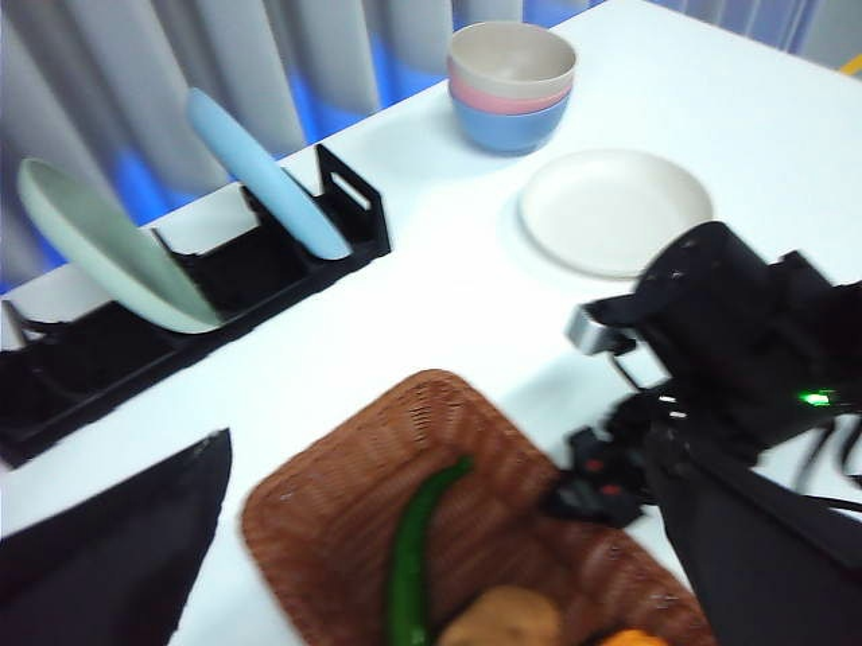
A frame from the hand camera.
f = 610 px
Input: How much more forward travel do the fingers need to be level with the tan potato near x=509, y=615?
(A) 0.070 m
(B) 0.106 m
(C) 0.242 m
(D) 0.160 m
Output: (D) 0.160 m
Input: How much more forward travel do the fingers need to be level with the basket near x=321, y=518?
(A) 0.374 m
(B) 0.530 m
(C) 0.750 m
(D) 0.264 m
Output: (D) 0.264 m
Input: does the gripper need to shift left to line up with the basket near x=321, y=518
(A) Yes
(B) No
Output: (A) Yes
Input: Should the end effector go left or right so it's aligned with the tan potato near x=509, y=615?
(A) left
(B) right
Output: (B) right
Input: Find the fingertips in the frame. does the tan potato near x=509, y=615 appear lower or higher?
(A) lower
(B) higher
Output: (A) lower
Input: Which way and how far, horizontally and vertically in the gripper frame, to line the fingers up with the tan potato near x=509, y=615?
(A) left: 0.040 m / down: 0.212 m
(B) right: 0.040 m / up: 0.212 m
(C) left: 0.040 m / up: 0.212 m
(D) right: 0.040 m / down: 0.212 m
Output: (D) right: 0.040 m / down: 0.212 m
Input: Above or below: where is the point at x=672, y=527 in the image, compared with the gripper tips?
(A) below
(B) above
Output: (A) below
